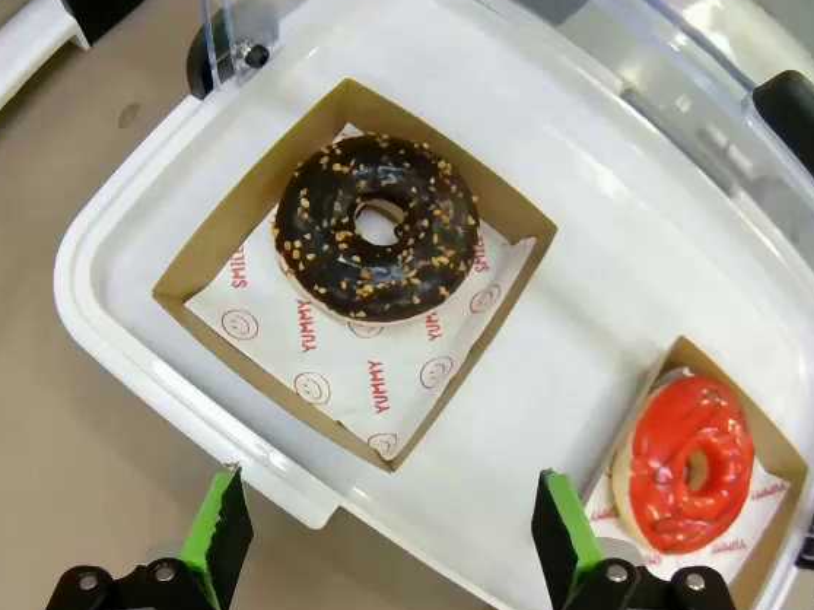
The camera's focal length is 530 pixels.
Q1. in this photo, which way does the dark chocolate donut seen at 365,282 have to slide to end up at the red-glazed donut seen at 681,473: right or left?
A1. right

Q2. Down or up in the picture: which way must the red-glazed donut seen at 681,473 go to end up at the dark chocolate donut seen at 365,282?
A2. up

Q3. If the fingers spread to 0.18 m, is the dark chocolate donut seen at 365,282 too wide for them?
A3. Nope

